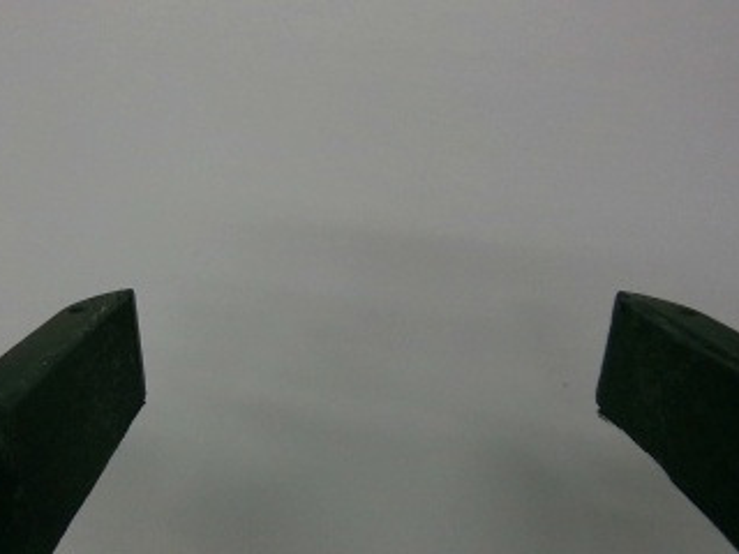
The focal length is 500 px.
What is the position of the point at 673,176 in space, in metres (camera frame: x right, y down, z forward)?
(0.102, -0.034, 0.178)

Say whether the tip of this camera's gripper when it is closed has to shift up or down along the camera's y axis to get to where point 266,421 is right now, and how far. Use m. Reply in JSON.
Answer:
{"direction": "down", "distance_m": 0.028}

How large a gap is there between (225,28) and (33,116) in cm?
10.3

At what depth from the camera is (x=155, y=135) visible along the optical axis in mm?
189

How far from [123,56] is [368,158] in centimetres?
14.0

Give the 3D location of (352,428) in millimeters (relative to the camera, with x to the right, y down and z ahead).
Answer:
(-4, 35, 117)

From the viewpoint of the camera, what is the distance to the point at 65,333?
64mm

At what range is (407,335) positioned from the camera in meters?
0.13

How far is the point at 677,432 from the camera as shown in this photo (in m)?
0.08

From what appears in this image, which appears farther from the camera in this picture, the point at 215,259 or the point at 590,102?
the point at 590,102

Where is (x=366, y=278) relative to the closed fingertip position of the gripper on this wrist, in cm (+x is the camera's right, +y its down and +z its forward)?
(0.0, -0.6, 3.4)

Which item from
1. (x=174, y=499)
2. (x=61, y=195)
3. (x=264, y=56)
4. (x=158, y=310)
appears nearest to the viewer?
(x=174, y=499)

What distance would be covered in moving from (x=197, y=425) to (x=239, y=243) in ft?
0.19

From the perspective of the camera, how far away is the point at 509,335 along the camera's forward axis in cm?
13.5

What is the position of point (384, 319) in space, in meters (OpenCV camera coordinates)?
(0.004, 0.012, 0.137)

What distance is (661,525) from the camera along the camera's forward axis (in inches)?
4.23

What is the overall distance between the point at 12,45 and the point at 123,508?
0.25m

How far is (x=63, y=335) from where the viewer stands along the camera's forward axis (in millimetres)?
63

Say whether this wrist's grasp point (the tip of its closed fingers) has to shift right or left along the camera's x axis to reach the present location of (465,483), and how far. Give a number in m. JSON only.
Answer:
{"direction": "right", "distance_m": 0.022}

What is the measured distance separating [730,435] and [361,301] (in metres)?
0.09

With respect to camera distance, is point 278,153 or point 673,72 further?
point 673,72

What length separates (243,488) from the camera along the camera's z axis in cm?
10.8

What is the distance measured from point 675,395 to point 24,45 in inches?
11.86

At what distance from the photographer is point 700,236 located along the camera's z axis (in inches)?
6.30

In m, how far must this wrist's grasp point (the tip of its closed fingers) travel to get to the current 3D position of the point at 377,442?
0.03

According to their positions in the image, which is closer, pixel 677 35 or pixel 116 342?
pixel 116 342

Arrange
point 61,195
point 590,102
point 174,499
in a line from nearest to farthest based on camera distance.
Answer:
point 174,499 → point 61,195 → point 590,102
